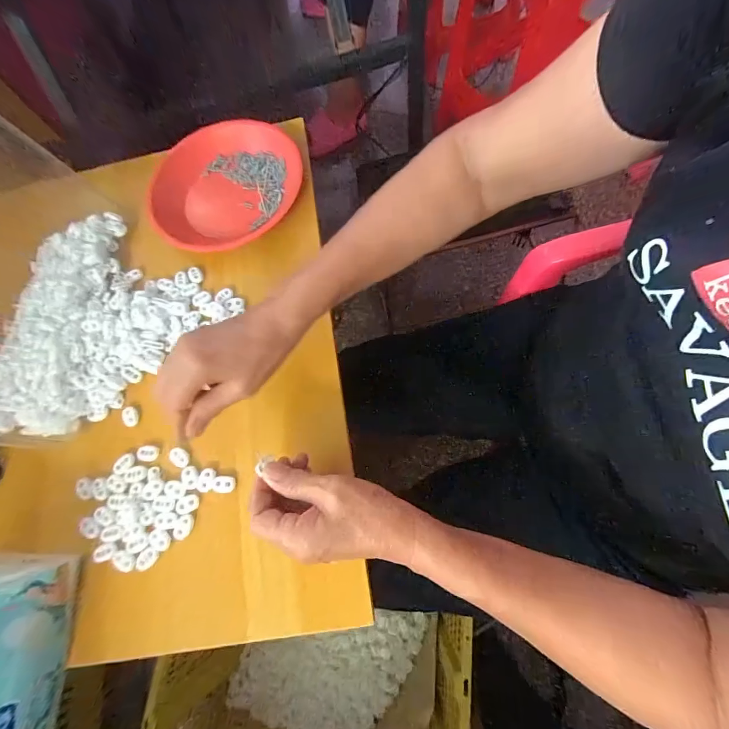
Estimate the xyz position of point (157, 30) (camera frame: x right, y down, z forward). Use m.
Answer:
(-0.328, -0.529, 0.572)

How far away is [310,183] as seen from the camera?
449mm

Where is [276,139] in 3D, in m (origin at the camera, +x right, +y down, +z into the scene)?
(-0.112, -0.285, 0.457)

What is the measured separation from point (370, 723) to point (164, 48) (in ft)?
3.959

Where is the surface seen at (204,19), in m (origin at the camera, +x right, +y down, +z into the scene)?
(-0.259, -0.559, 0.586)

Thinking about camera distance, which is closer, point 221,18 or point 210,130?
point 210,130

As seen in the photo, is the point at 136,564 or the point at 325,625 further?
the point at 136,564

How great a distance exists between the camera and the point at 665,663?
0.213 meters

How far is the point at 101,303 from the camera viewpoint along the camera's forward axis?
41.9 cm

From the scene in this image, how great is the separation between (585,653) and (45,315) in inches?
23.14

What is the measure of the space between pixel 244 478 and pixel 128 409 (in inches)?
5.97

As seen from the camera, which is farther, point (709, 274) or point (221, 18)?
point (221, 18)

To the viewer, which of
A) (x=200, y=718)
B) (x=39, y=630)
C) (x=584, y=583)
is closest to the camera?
(x=584, y=583)

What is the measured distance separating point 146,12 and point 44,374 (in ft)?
1.828

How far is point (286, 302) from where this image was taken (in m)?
0.296

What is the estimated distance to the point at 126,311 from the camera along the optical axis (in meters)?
0.413

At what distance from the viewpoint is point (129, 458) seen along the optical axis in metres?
0.368

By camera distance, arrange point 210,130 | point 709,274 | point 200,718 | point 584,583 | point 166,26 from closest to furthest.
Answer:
point 709,274 → point 584,583 → point 210,130 → point 166,26 → point 200,718

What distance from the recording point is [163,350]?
15.86 inches

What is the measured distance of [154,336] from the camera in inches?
15.77

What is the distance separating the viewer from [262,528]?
26.3 centimetres

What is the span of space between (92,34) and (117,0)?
0.072 m

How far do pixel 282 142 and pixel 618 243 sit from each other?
0.420 m
